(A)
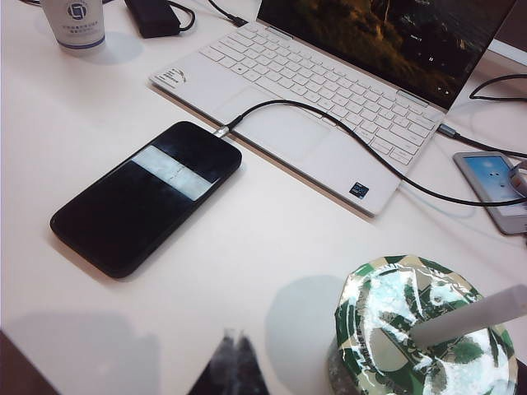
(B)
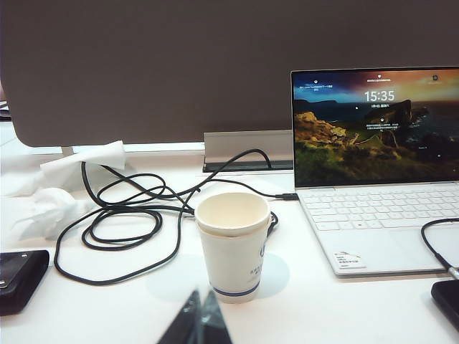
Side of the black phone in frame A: left.
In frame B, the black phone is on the right.
